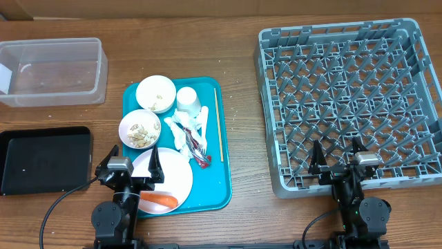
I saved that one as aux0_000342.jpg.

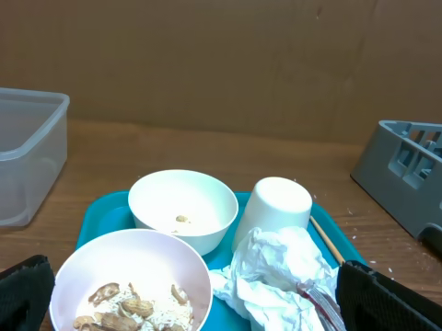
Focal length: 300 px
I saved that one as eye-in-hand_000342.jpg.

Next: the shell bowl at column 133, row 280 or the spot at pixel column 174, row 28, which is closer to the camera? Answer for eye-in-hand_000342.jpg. shell bowl at column 133, row 280
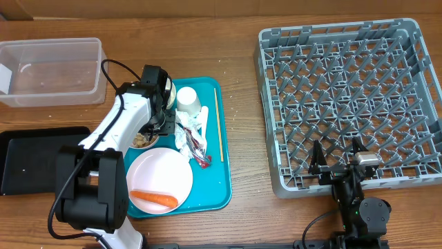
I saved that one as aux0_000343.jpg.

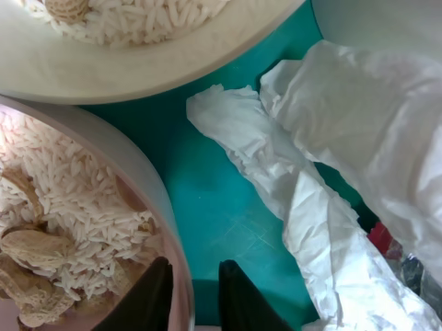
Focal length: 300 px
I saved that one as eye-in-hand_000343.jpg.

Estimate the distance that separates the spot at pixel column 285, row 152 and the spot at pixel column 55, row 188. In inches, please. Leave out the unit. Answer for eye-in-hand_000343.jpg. 3.2
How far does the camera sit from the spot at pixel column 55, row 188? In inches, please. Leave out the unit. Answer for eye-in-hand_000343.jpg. 4.0
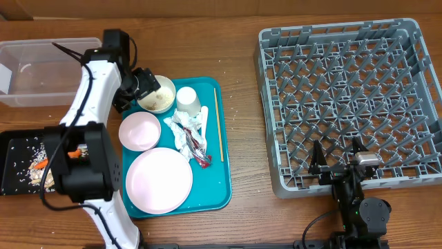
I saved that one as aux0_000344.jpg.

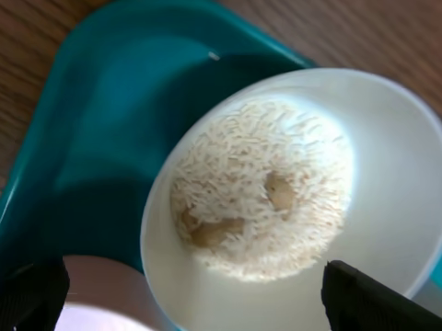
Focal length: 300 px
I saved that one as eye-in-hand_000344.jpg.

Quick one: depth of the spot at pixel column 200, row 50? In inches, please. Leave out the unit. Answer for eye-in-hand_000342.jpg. 21.2
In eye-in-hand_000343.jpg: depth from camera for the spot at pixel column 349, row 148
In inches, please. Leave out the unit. 2.7
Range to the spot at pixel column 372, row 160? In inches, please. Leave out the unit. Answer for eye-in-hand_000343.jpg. 2.4
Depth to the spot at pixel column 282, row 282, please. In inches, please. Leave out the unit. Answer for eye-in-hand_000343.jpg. 5.4
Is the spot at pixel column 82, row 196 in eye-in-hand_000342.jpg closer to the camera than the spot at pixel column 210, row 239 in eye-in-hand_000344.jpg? no
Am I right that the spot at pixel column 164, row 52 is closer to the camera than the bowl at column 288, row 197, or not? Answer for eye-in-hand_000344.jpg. yes
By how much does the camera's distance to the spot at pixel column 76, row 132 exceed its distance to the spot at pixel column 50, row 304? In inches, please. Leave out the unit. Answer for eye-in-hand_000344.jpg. 1.9
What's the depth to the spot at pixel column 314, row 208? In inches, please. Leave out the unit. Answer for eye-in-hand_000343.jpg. 3.5
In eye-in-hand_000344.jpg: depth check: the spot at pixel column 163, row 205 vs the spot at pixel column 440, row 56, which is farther spot at pixel column 440, row 56
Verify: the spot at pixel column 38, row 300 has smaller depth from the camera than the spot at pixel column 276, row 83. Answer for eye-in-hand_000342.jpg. yes
